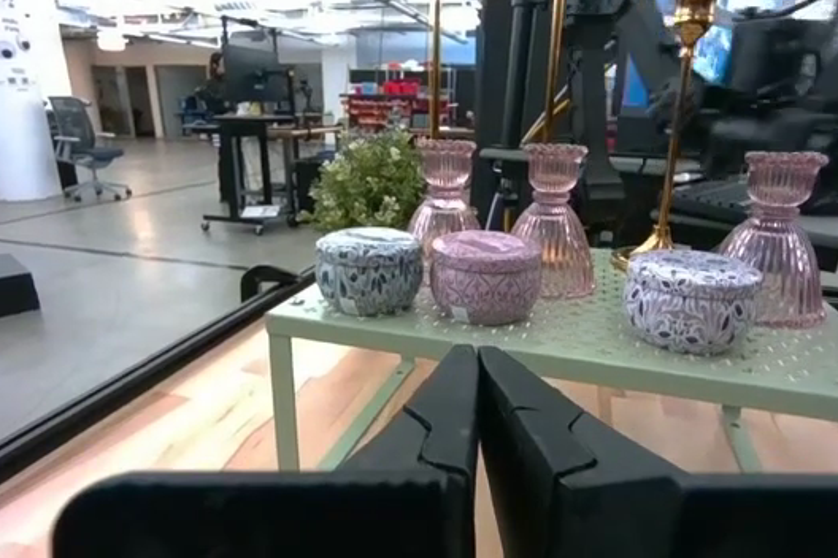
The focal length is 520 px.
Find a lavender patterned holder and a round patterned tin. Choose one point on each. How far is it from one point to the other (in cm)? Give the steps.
Lavender patterned holder: pixel (484, 271), depth ~ 29.6 cm
Round patterned tin: pixel (369, 267), depth ~ 30.6 cm
Difference in the image plane ~ 6.8 cm
Depth difference = 30.6 - 29.6 = 1.0 cm
Total distance = sqrt(difference in the image plane**2 + depth difference**2) = sqrt(6.8**2 + 1.0**2) = 6.9 cm
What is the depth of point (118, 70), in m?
4.344
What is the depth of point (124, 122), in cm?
450.1
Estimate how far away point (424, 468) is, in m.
0.058
